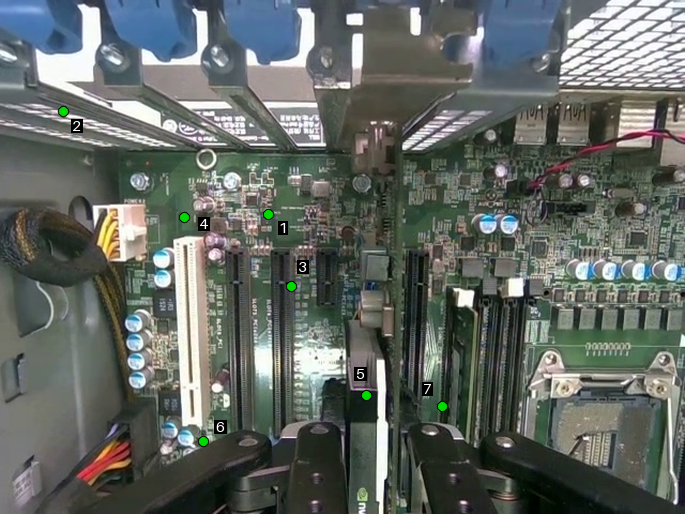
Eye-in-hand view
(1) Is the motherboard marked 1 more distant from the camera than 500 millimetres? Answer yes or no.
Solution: No
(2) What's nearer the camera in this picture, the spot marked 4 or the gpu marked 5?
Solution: The gpu marked 5
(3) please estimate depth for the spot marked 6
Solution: 205 millimetres
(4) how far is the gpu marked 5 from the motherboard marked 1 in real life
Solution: 103 millimetres
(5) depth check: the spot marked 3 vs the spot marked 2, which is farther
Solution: The spot marked 3
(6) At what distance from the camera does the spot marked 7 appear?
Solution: 203 millimetres
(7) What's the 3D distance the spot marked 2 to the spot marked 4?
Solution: 89 millimetres
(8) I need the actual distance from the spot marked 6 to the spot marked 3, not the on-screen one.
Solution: 89 millimetres
